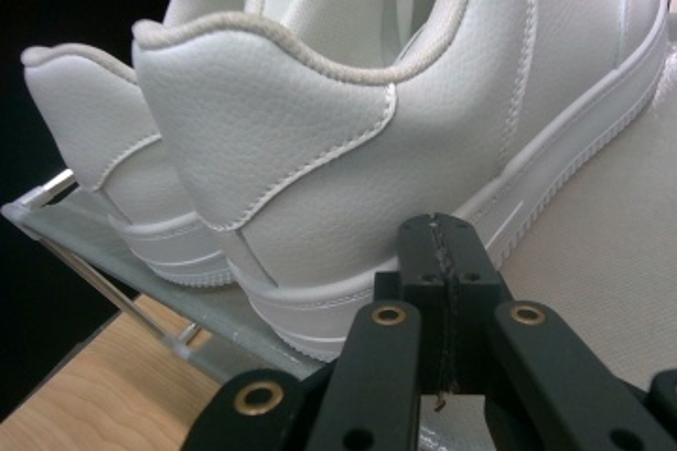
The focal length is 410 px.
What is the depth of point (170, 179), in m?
0.142
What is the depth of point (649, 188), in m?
0.160
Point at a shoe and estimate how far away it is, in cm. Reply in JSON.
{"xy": [83, 89], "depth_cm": 12.6}
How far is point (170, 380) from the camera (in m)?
0.377
